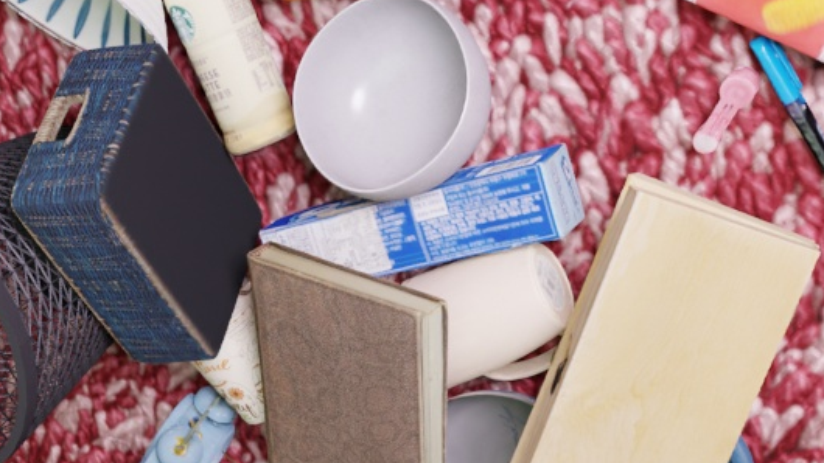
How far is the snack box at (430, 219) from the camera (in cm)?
99.8
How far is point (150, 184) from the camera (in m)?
0.961
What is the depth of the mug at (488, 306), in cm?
100.0
